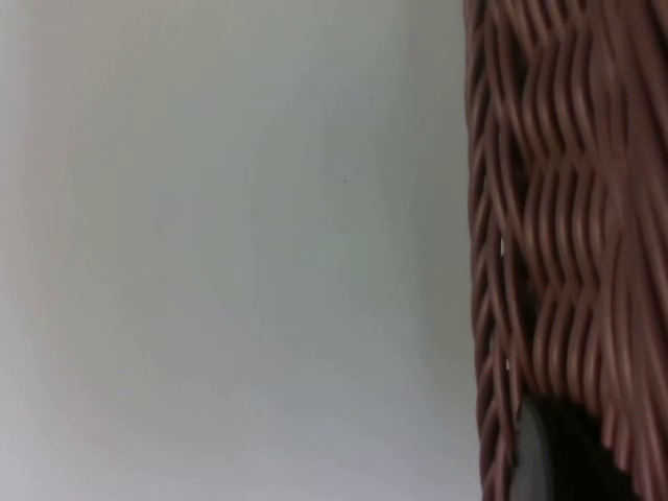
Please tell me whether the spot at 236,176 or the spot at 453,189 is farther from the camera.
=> The spot at 453,189 is farther.
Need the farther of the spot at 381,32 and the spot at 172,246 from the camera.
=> The spot at 381,32.
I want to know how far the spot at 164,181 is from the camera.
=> Its depth is about 26.6 centimeters.
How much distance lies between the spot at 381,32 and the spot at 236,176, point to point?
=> 10.4 centimeters
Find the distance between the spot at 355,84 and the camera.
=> I'd say 30.4 centimeters.
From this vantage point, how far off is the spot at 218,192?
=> About 27.5 centimeters from the camera.
